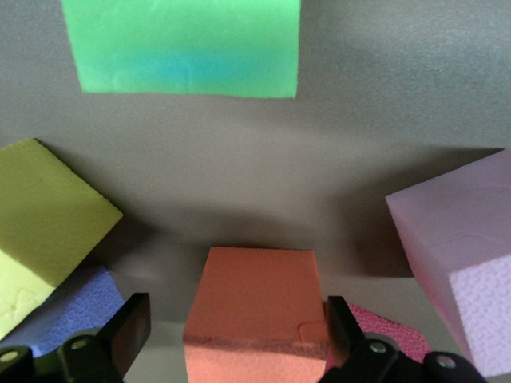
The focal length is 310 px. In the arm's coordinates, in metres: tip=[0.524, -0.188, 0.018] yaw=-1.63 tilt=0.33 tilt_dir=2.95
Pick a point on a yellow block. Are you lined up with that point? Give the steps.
Yellow block: at (43, 219)
Spot straight below the gripper: (238, 311)
Error right in the picture ≈ -0.081 m
Error up in the picture ≈ 0.061 m
Picture right, in the arm's axes = (cos(yaw), sin(yaw)) = (cos(-1.63), sin(-1.63)) = (-0.059, -0.998)
Picture up, in the arm's axes = (-sin(yaw), cos(yaw)) = (0.998, -0.059)
Move = error right × picture right + error up × picture up = -0.081 × (-0.059, -0.998) + 0.061 × (0.998, -0.059) = (0.066, 0.077) m
New position = tip + move = (0.524, -0.188) + (0.066, 0.077) = (0.590, -0.111) m
Length of the move = √(0.066² + 0.077²) = 0.101 m
Lined up (within 0.02 m)? 0.101 ≥ 0.02, so no
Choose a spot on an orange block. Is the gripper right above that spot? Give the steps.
Orange block: at (255, 306)
Spot straight below the gripper: (238, 311)
Error right in the picture ≈ 0.011 m
Error up in the picture ≈ 0.022 m
Picture right, in the arm's axes = (cos(yaw), sin(yaw)) = (cos(-1.63), sin(-1.63)) = (-0.059, -0.998)
Picture up, in the arm's axes = (-sin(yaw), cos(yaw)) = (0.998, -0.059)
Move = error right × picture right + error up × picture up = 0.011 × (-0.059, -0.998) + 0.022 × (0.998, -0.059) = (0.021, -0.012) m
New position = tip + move = (0.524, -0.188) + (0.021, -0.012) = (0.545, -0.200) m
Length of the move = √(0.021² + (-0.012)²) = 0.024 m
Lined up (within 0.02 m)? 0.024 ≥ 0.02, so no
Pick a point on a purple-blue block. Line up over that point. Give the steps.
Purple-blue block: at (73, 306)
Spot straight below the gripper: (238, 311)
Error right in the picture ≈ -0.086 m
Error up in the picture ≈ 0.008 m
Picture right, in the arm's axes = (cos(yaw), sin(yaw)) = (cos(-1.63), sin(-1.63)) = (-0.059, -0.998)
Picture up, in the arm's axes = (-sin(yaw), cos(yaw)) = (0.998, -0.059)
Move = error right × picture right + error up × picture up = -0.086 × (-0.059, -0.998) + 0.008 × (0.998, -0.059) = (0.013, 0.085) m
New position = tip + move = (0.524, -0.188) + (0.013, 0.085) = (0.537, -0.103) m
Length of the move = √(0.013² + 0.085²) = 0.086 m
Lined up before the move (within 0.02 m)? 0.086 ≥ 0.02, so no
